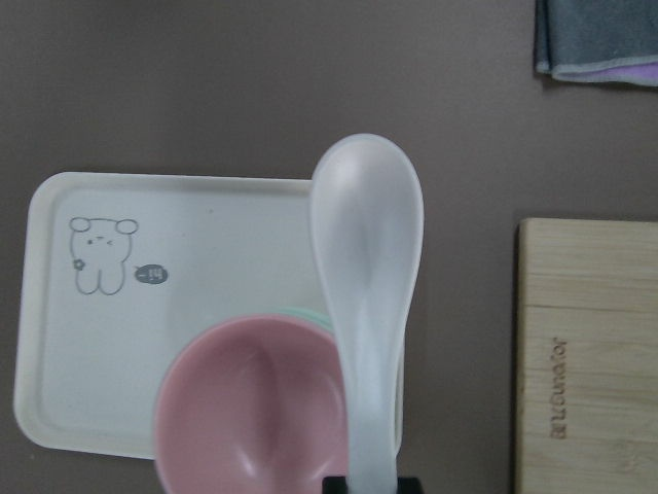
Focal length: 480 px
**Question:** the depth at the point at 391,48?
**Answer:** ~37.6cm.

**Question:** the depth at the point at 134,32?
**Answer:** ~40.0cm.

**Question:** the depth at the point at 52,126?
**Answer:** ~40.1cm.

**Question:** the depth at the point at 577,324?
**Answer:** ~33.1cm.

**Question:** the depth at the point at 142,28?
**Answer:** ~40.0cm.

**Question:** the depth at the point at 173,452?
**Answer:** ~27.5cm.

